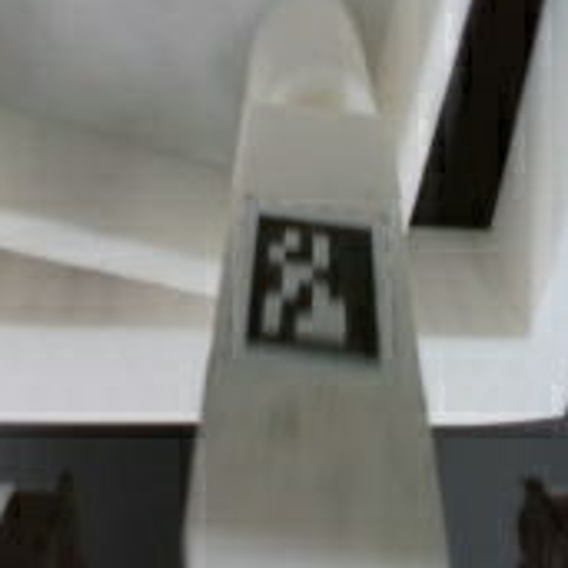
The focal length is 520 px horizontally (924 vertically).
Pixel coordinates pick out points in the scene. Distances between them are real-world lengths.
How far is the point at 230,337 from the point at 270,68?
0.186 feet

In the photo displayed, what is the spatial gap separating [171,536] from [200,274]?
104mm

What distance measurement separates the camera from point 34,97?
14.0cm

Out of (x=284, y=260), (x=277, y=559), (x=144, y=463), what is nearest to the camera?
(x=277, y=559)

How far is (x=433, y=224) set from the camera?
170 millimetres

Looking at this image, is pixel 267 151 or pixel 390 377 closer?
pixel 390 377

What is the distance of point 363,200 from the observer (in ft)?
0.320

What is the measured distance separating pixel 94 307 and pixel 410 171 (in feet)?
0.279

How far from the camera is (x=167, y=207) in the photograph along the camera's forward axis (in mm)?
142

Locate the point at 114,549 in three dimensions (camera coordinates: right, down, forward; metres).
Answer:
(-0.070, 0.062, 0.217)

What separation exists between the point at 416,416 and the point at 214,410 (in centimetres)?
2.9

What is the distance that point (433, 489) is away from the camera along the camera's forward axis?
7.1 centimetres

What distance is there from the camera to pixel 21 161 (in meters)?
0.134

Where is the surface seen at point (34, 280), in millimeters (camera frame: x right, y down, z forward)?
(-68, -1, 141)

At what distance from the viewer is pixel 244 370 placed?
0.076 metres

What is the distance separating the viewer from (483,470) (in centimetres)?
21.8

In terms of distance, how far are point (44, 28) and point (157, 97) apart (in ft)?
0.099

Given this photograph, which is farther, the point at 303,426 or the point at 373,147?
the point at 373,147

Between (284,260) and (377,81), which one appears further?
(377,81)

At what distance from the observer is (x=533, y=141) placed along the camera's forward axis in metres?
0.150

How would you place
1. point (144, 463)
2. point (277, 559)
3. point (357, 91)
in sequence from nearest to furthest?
point (277, 559)
point (357, 91)
point (144, 463)

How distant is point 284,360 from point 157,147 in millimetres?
85

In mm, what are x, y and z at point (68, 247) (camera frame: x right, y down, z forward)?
(-54, -5, 130)
